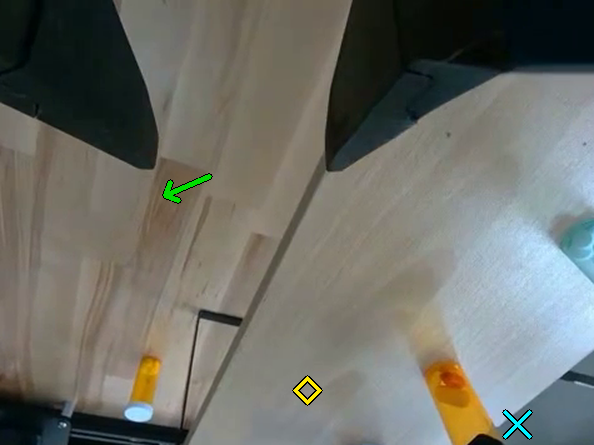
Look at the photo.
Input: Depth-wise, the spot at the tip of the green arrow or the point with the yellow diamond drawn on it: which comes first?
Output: The point with the yellow diamond drawn on it.
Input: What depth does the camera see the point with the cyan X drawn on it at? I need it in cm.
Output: Approx. 223.0 centimeters.
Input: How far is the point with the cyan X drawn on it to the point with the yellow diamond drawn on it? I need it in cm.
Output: Approx. 250.5 centimeters.
